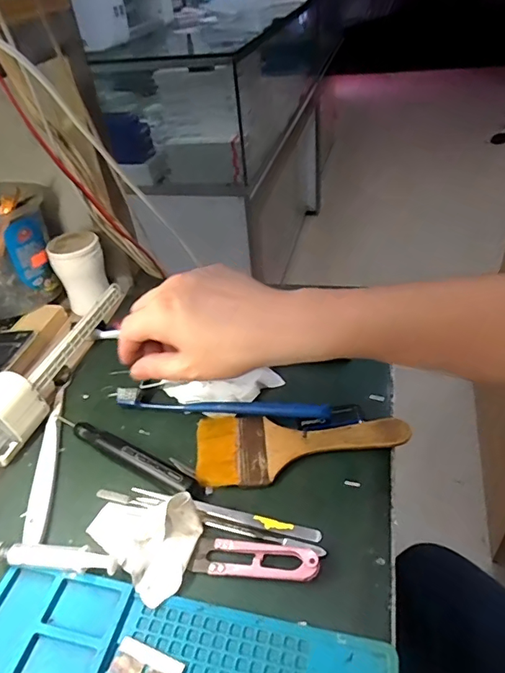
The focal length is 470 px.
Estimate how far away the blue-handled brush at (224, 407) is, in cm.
40.1
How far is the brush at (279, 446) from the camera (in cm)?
36.4
